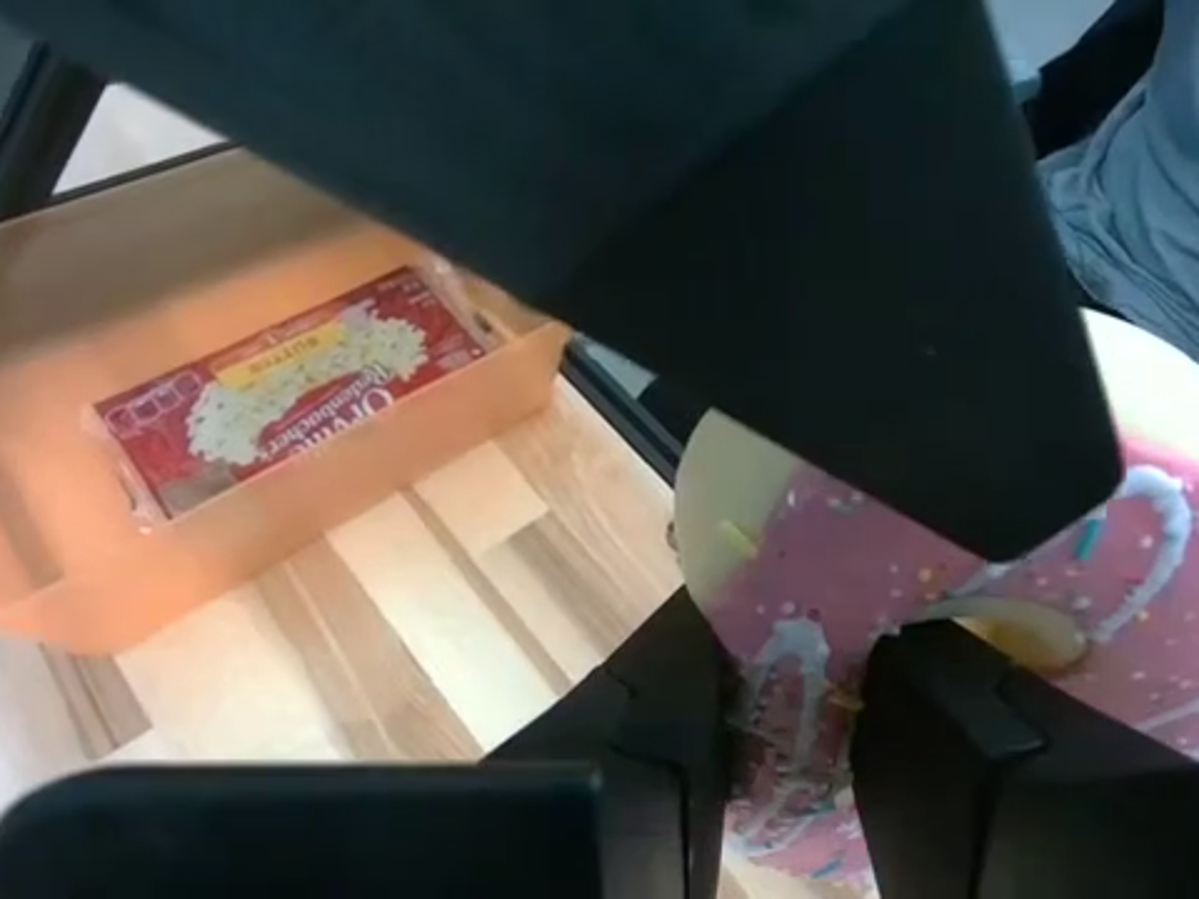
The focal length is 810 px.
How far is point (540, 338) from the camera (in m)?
0.375
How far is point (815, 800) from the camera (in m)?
0.088
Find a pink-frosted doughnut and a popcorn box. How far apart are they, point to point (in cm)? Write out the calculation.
Pink-frosted doughnut: at (1157, 600), depth: about 7.8 cm
Popcorn box: at (283, 398), depth: about 38.5 cm
Difference across the image: about 25.2 cm
Depth difference = 38.5 - 7.8 = 30.7 cm
Total distance = sqrt(difference across the image^2 + depth difference^2) = sqrt(25.2^2 + 30.7^2) = 39.7 cm
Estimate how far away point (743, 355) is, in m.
0.050
